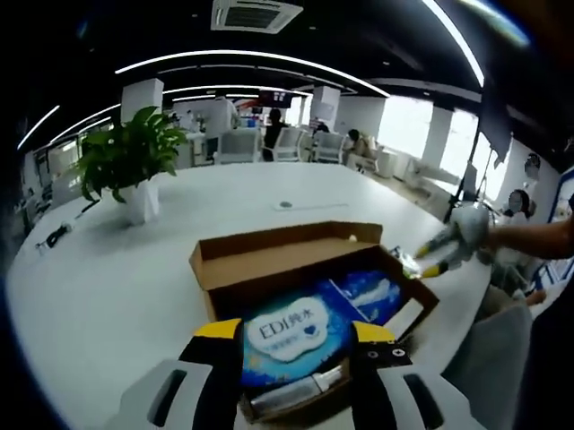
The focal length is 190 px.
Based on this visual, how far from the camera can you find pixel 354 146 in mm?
3054

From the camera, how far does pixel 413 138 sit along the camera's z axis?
3.594 m

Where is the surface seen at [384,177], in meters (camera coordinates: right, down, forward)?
(2.100, -1.391, 4.085)

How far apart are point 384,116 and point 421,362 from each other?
18.561ft

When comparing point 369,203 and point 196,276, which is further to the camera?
point 369,203

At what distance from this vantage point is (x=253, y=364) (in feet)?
0.595

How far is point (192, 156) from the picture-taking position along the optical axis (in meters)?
2.682

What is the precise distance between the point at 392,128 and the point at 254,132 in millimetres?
4100

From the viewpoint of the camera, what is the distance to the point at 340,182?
911mm

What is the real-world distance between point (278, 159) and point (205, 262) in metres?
2.445

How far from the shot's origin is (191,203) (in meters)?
0.547

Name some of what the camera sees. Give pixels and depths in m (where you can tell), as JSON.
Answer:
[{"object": "brown cardboard shoe box", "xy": [269, 260], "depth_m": 0.300}, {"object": "clear bottle", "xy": [296, 394]}, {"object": "round white table", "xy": [108, 287]}, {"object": "potted plant", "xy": [130, 166]}]

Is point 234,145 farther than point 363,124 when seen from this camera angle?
No

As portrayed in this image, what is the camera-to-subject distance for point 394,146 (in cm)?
412.3

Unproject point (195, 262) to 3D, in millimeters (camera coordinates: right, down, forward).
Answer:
(-126, 34, 209)

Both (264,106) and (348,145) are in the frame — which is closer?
(264,106)

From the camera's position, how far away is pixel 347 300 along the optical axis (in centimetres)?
25.5

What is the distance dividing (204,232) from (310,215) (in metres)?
0.310
